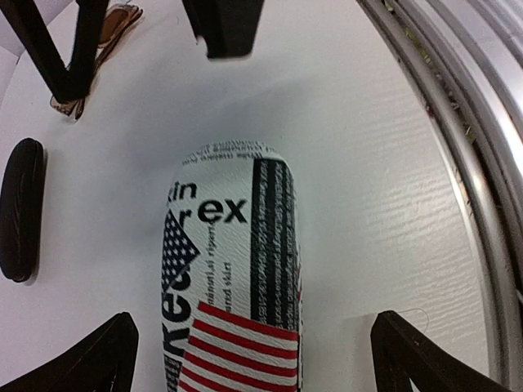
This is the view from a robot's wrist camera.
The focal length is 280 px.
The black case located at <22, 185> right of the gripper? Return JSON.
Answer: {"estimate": false}
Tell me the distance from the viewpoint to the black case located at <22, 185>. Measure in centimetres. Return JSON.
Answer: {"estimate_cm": 22.0}
